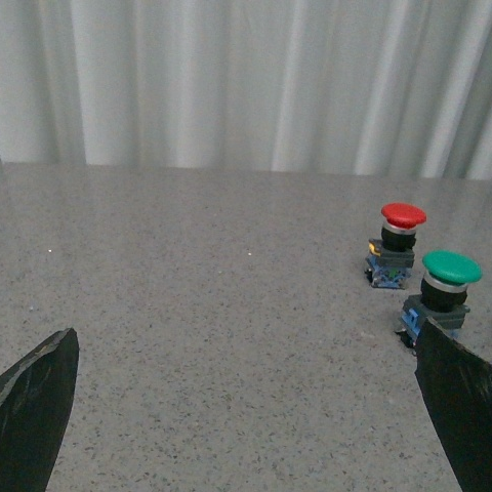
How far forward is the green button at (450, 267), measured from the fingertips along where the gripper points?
16.1 cm more.
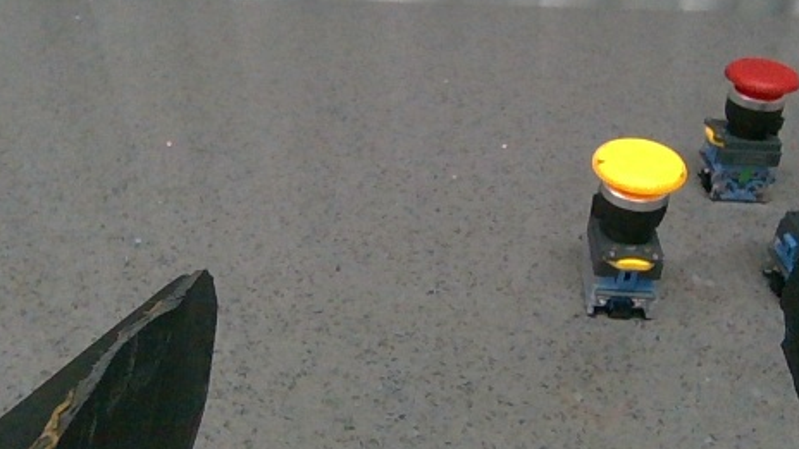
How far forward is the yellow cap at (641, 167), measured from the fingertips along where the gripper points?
16.1 cm more.
